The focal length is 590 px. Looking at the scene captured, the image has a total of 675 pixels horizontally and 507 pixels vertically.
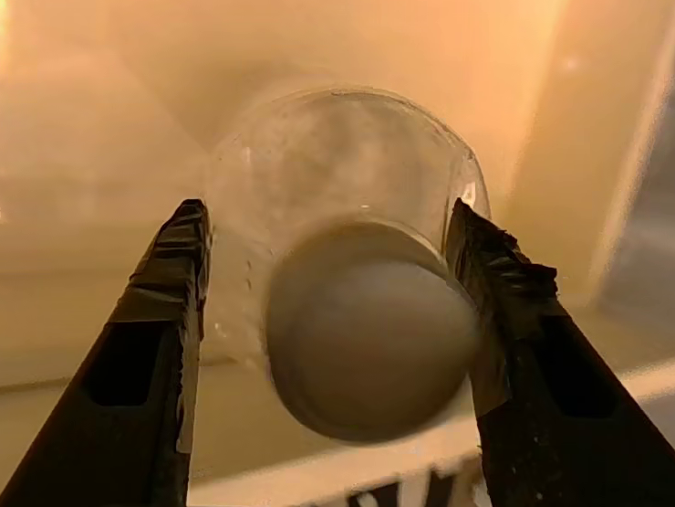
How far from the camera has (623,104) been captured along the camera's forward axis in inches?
13.19

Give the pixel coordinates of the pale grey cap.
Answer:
(367, 331)

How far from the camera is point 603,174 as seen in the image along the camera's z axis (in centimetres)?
34.5

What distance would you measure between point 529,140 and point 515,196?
0.036 m

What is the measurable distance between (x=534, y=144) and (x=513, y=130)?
18mm

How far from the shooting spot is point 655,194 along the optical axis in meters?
0.859

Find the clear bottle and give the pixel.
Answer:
[326,157]

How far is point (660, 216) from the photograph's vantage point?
859 millimetres

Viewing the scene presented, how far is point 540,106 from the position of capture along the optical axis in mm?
374

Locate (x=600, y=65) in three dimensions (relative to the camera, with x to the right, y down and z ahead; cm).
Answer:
(14.6, -10.6, 34.5)

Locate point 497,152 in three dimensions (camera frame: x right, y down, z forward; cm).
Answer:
(9.6, -6.2, 37.0)

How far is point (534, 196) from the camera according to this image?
0.379 metres

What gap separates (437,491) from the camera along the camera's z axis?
3.198ft

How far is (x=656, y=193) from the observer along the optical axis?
2.820 ft
